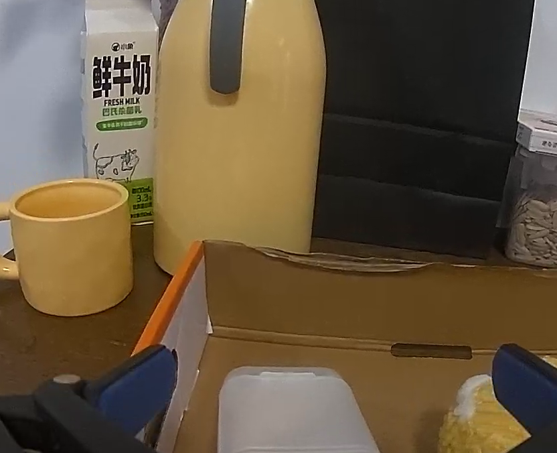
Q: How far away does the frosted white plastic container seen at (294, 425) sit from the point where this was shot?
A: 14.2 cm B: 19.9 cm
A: B
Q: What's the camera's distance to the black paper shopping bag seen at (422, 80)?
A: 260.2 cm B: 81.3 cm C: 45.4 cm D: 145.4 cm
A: C
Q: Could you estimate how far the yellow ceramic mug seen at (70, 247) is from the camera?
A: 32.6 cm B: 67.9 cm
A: A
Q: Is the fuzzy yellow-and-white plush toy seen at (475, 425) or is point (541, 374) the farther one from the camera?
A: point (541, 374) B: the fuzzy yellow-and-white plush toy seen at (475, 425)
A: B
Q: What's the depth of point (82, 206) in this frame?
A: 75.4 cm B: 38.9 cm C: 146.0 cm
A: B
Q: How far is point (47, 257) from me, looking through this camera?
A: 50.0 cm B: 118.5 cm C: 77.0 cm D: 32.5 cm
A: D
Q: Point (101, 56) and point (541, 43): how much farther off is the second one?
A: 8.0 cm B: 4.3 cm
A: A
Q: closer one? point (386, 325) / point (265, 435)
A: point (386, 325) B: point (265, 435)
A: B
